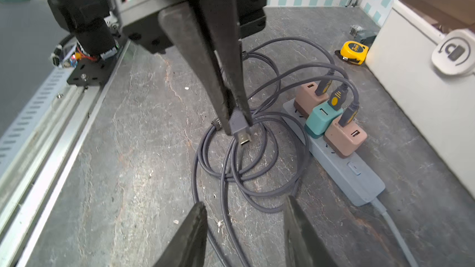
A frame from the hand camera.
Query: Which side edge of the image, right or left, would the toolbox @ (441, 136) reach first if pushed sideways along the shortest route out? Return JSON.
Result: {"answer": "right"}
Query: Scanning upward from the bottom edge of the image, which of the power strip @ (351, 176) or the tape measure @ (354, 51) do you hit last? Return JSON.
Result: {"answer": "the tape measure"}
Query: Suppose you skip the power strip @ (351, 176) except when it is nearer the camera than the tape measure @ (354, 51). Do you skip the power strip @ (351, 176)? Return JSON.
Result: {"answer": "no"}
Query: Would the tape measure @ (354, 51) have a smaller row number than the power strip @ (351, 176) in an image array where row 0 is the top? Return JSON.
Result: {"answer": "yes"}
